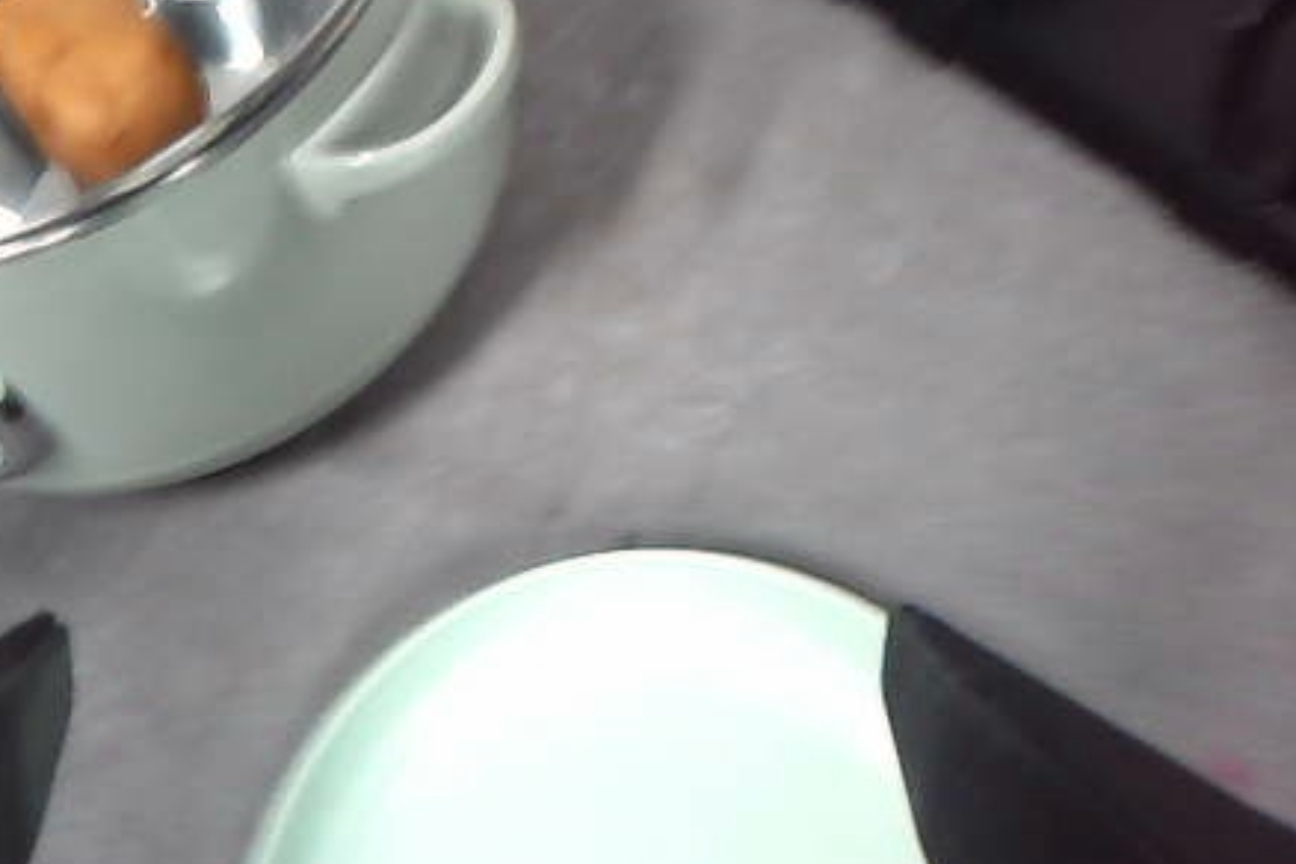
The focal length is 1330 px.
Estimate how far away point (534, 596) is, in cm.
35.8
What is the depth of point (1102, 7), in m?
0.438
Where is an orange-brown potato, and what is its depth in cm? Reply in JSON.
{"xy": [93, 72], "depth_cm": 39.2}
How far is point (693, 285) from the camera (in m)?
0.424
